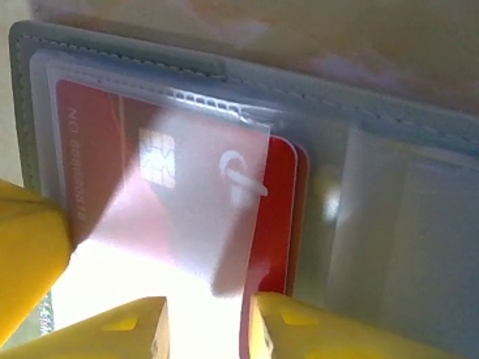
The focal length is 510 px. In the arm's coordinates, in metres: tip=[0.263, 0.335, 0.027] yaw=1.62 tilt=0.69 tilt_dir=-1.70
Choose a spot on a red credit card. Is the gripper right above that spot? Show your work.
Red credit card: pixel (171, 165)
Going straight down, the gripper lands at: (226, 304)
Offset right in the picture: about -0.011 m
Offset up in the picture: about 0.027 m
Picture right, in the arm's axes = (cos(yaw), sin(yaw)) = (cos(1.62), sin(1.62)) = (-0.049, 0.999)
Picture up, in the arm's axes = (-sin(yaw), cos(yaw)) = (-0.999, -0.049)
Move = offset right * picture right + offset up * picture up = -0.011 * (-0.049, 0.999) + 0.027 * (-0.999, -0.049) = (-0.026, -0.012) m
Goal = tip + move = (0.263, 0.335) + (-0.026, -0.012) = (0.237, 0.323) m
Length of the move = sqrt((-0.026)^2 + (-0.012)^2) = 0.029 m
Lined up (within 0.02 m)? 0.029 >= 0.02, so no
